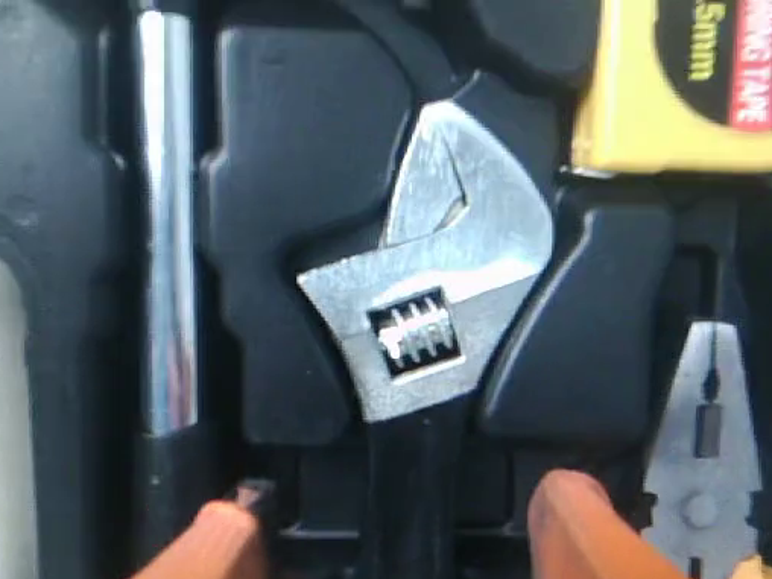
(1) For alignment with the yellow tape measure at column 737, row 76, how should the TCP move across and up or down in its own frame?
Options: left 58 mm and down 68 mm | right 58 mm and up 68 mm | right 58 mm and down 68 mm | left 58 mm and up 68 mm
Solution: right 58 mm and up 68 mm
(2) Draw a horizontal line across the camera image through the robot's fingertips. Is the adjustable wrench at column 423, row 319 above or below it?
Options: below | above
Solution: above
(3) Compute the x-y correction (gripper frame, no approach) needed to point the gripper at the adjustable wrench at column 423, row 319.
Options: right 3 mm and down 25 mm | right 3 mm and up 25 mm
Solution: right 3 mm and up 25 mm
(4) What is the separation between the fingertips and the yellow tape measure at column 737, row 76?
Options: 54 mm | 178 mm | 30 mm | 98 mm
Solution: 98 mm
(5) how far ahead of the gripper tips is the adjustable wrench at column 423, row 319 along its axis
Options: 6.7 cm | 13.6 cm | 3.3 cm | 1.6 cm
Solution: 3.3 cm
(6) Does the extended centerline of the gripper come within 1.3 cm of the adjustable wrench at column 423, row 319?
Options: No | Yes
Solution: No
